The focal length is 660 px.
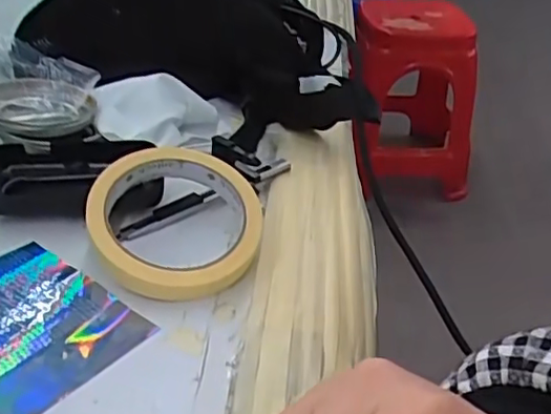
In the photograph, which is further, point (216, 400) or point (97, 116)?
point (97, 116)

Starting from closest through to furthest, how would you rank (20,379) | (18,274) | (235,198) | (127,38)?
1. (20,379)
2. (18,274)
3. (235,198)
4. (127,38)

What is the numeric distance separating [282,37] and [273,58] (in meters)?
0.02

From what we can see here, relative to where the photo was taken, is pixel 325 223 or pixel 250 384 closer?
pixel 250 384

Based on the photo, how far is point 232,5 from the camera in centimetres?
52.0

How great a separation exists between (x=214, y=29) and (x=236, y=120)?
76mm

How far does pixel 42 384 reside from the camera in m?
0.30

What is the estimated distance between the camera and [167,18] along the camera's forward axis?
1.807ft

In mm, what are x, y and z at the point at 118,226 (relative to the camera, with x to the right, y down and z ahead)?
(-96, 12, 402)

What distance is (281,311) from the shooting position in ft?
1.13

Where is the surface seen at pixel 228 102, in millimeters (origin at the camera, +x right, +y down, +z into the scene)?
(-39, -87, 550)

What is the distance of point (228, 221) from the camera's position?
1.325 ft

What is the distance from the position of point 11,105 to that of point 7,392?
241mm

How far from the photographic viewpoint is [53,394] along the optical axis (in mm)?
296

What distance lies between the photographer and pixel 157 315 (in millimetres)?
342

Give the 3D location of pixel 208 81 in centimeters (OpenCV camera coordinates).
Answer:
(-5.7, -10.7, 55.9)

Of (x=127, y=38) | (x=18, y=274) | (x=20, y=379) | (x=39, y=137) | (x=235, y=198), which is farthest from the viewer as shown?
(x=127, y=38)

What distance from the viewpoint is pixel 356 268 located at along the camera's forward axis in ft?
1.26

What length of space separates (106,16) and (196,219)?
0.26 metres

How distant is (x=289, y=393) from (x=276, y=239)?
0.11 meters

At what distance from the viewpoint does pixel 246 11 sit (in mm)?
523

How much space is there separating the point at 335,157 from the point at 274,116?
0.07 meters
